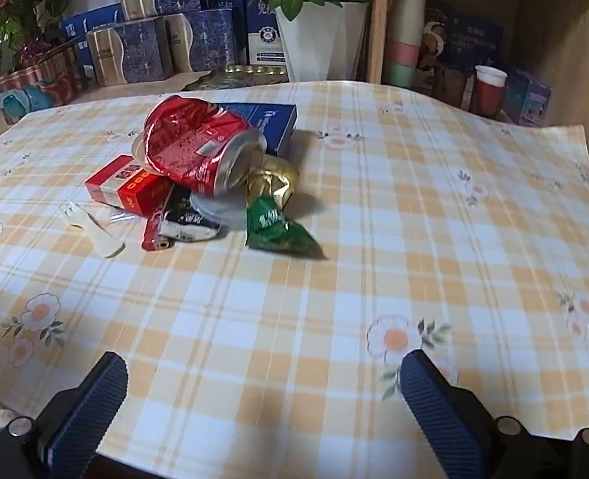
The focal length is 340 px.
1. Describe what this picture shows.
A small pile of shiny red, green, gold and dark blue items sits on a checked, flower-patterned tablecloth, with dark gripper fingers in the foreground and a white pot and other objects in the background.
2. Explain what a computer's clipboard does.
It temporarily holds copied or cut data so that it can be pasted somewhere else.
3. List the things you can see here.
Flowered tablecloth, shiny wrapped items, small red box, pale stick-like object, white pot, red cup, gripper fingers
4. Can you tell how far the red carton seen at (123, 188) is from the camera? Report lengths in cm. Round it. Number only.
28
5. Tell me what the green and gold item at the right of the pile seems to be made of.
It seems to be made of shiny foil or a similar glossy wrapping material.
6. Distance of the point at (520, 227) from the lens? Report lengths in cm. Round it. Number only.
31
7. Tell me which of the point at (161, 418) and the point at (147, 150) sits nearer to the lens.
point at (161, 418)
